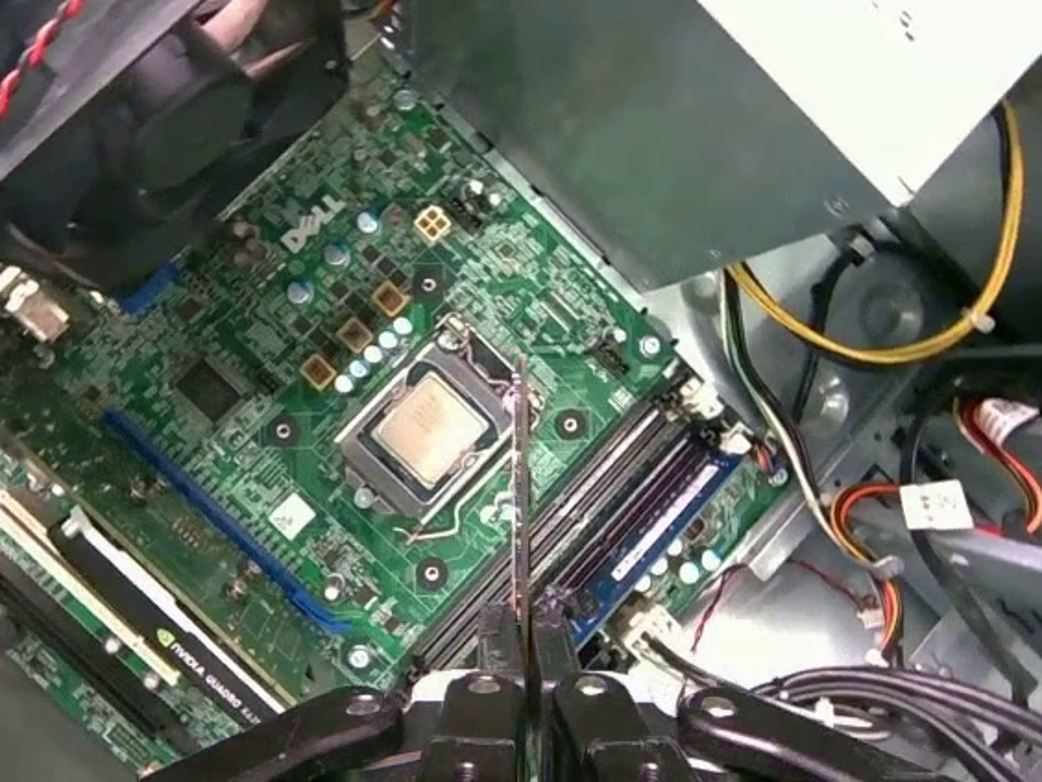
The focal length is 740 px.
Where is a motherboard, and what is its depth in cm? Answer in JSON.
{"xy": [244, 476], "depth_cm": 26.3}
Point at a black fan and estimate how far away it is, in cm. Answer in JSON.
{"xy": [204, 56], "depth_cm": 15.8}
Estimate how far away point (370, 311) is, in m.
0.269
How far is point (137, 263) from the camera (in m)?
0.201
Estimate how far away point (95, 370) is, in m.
0.257
